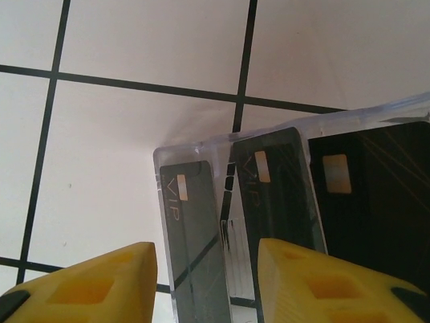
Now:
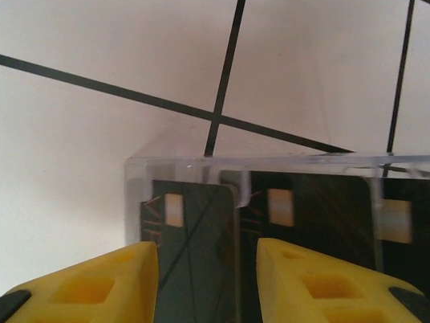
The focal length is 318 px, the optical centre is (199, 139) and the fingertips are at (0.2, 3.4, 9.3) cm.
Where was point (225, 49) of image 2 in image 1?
[243, 38]
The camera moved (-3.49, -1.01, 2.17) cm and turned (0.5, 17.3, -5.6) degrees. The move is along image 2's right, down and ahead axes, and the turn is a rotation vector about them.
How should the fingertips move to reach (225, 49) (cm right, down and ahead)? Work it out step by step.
Same point in image 1: (243, 38)
Lens distortion: small
Corrected for the turn = (243, 38) rotated by (-0.5, -17.3, 5.6) degrees = (156, 41)
Disparity in x = 156 - 225 = -69 px
Pixels from centre = 156 - 199 = -43 px
Depth = (focal length * move right - pixels from centre * move ahead) / disparity = (318 * (-3.49) - (-43) * 2.17) / (-69) = (-1109.82 - (-93.31)) / (-69) = -1016.51 / (-69) = 14.7 cm
Right of the camera = (x - centre x) * depth / focal length = (225 - 199) * 14.7 / 318 = 1.2 cm
Down from the camera = (y - centre y) * depth / focal length = (49 - 139) * 14.7 / 318 = -4.2 cm
From the fingertips = (right, down, depth) - fingertips = (1.2, -4.2, 14.7) - (0.2, 3.4, 9.3) = (1.0, -7.6, 5.4) cm
If I closed now, would that point be between the fingertips? no
